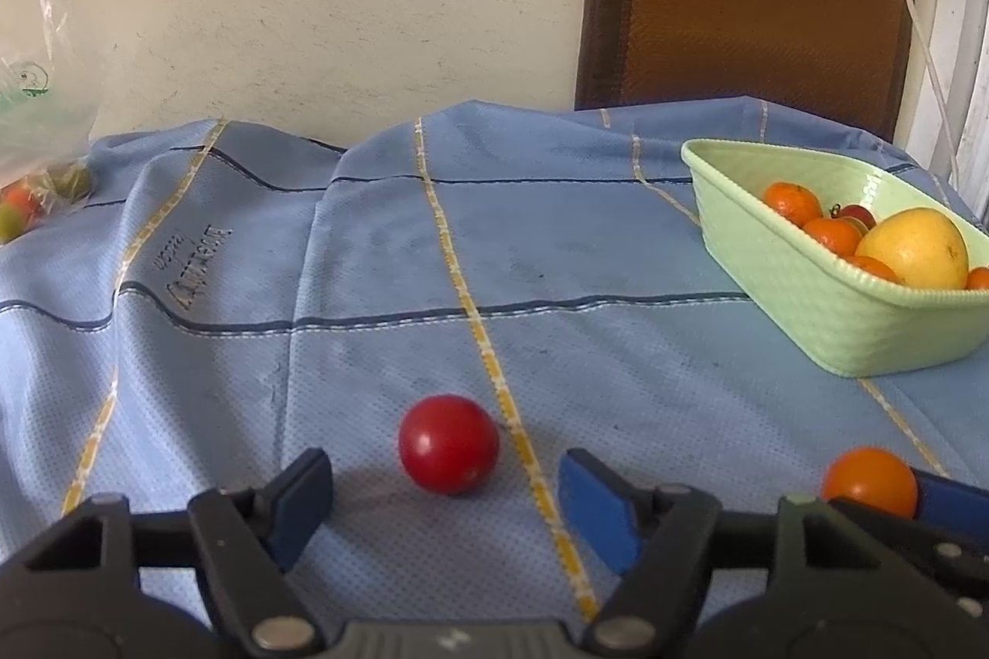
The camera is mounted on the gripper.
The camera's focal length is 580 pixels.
<question>is the red cherry tomato seen at <449, 439> over 2 in wide
1) Yes 2) No</question>
<answer>2)</answer>
<question>Which object lies further away from the lens, the green basket or the blue cloth?
1) the green basket 2) the blue cloth</question>
<answer>2)</answer>
<question>What's the distance to the small orange fruit seen at <793, 202> from the camera position?
1) 10.6 in 2) 6.1 in</question>
<answer>1)</answer>
